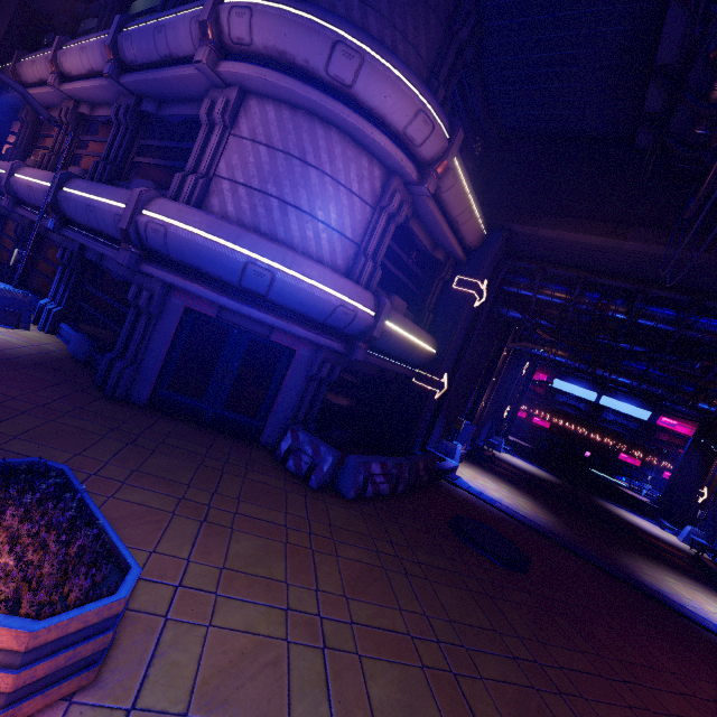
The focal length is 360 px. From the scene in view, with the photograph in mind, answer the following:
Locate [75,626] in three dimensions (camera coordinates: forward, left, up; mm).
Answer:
(2566, 2025, -1921)

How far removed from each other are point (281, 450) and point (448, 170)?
8.39 m

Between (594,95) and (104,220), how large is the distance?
13.8 metres

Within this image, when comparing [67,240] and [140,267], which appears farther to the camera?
[67,240]

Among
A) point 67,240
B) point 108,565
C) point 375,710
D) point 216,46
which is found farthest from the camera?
point 67,240

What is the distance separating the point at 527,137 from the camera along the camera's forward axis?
13016mm

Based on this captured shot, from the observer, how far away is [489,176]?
13.3 m

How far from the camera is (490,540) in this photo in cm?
901

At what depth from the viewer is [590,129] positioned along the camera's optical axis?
38.1 ft

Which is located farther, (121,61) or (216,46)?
(121,61)

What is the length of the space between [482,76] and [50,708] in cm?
1570

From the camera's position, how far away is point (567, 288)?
14406mm

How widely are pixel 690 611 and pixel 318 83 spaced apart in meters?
16.5

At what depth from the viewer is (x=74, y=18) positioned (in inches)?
628

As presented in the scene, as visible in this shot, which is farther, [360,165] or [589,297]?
[589,297]

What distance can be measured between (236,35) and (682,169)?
39.4 ft

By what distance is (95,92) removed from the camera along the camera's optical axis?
38.9 ft

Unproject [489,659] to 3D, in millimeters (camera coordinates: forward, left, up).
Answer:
(5043, -1836, -4231)

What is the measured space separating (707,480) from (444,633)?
28.2 m

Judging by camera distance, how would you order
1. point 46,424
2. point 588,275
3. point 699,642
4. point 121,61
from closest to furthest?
point 46,424, point 699,642, point 121,61, point 588,275

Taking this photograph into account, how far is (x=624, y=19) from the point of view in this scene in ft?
27.2

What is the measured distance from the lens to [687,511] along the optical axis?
88.8 ft

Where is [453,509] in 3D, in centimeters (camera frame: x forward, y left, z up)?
(1048, -277, -440)
